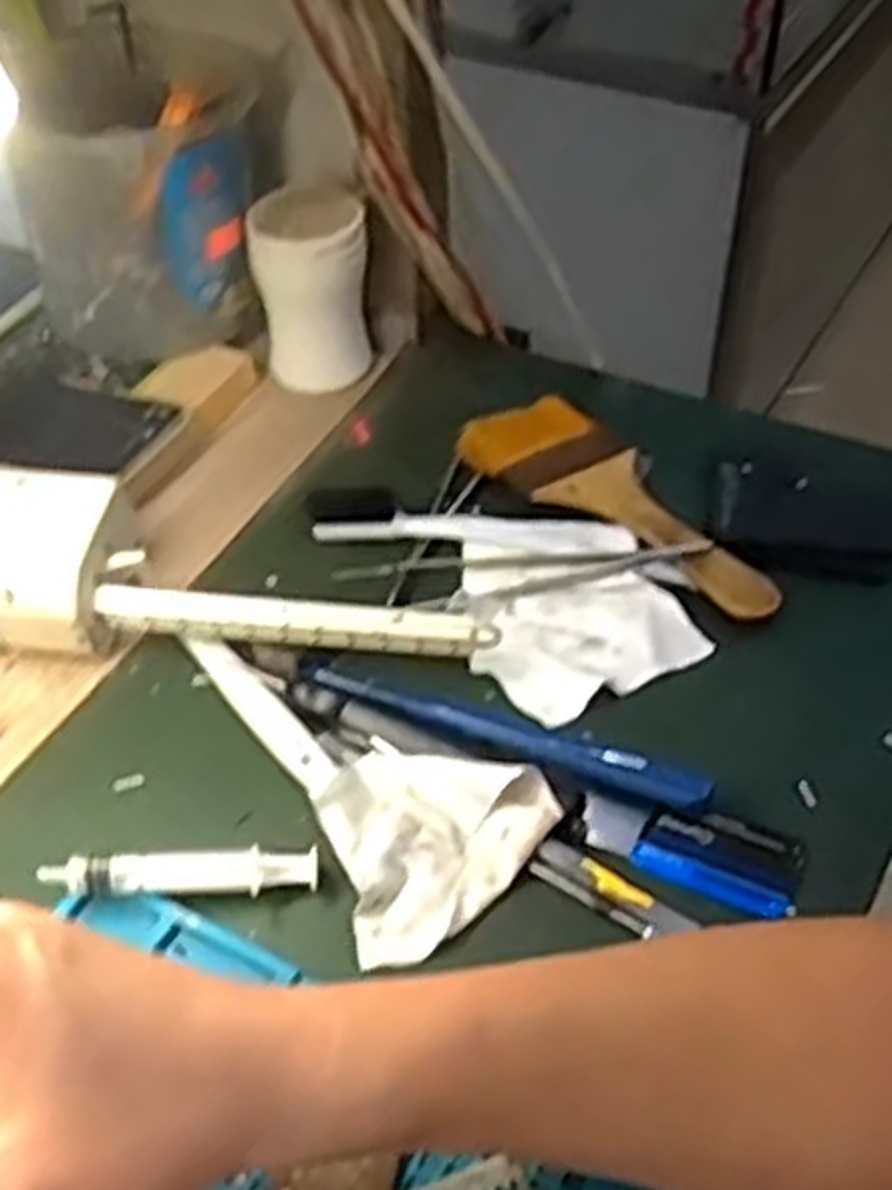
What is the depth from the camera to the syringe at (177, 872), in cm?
44.7
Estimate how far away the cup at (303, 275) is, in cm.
62.7
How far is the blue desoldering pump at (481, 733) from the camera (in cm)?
48.3
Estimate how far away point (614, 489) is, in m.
0.562
